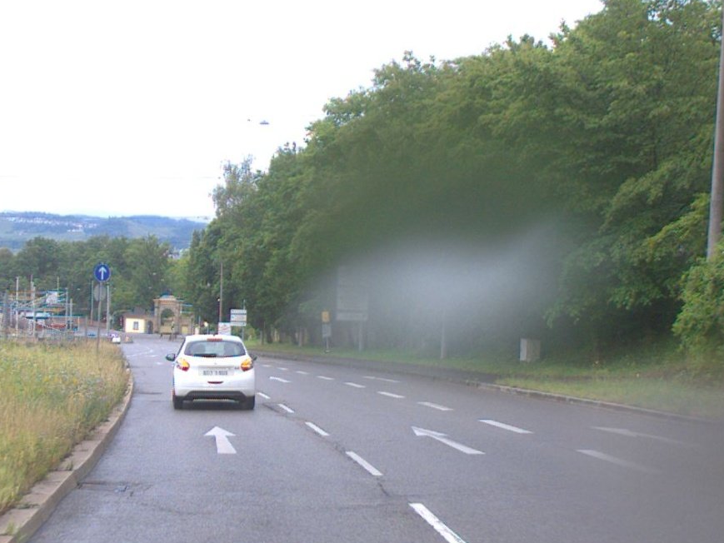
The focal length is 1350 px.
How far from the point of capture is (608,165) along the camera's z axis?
42.7 m

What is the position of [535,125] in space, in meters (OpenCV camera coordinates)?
(5.47, -4.39, 43.11)

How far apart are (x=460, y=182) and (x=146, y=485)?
3859cm

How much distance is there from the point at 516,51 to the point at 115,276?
51.7 ft

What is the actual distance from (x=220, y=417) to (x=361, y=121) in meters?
56.7

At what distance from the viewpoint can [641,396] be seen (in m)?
28.4

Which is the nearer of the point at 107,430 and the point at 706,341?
the point at 107,430

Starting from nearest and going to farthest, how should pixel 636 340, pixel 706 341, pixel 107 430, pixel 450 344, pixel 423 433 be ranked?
pixel 107 430 < pixel 423 433 < pixel 706 341 < pixel 636 340 < pixel 450 344

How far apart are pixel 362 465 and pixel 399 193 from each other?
53886 mm

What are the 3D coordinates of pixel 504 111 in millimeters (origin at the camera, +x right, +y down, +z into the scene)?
(5207, -5610, 50141)

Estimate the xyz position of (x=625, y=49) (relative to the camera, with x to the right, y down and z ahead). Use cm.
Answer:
(805, -646, 4197)

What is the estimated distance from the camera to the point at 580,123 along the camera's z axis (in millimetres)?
42064

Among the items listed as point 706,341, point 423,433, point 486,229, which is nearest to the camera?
point 423,433

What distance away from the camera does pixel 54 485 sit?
1248cm

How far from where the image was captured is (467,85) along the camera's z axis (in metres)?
53.3

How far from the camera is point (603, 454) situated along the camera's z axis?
18.1 metres

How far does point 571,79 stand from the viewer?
43015 mm

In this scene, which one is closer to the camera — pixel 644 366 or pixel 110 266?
pixel 644 366

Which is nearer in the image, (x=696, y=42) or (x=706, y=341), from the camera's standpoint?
(x=706, y=341)

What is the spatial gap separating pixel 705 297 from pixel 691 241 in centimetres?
1270

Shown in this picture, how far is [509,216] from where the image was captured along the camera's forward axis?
140 feet

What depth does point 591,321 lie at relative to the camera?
45.1 meters

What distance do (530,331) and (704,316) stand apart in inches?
990
